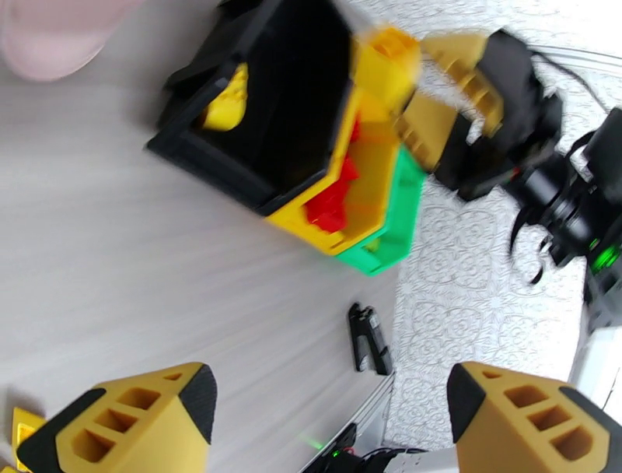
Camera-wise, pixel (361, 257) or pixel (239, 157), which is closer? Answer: Pixel (239, 157).
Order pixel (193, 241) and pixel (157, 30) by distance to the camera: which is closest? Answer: Pixel (157, 30).
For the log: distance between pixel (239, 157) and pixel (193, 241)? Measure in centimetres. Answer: 7.9 cm.
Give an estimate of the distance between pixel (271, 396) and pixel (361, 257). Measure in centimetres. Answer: 20.2 cm.
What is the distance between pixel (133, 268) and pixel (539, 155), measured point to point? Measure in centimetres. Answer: 26.7 cm.
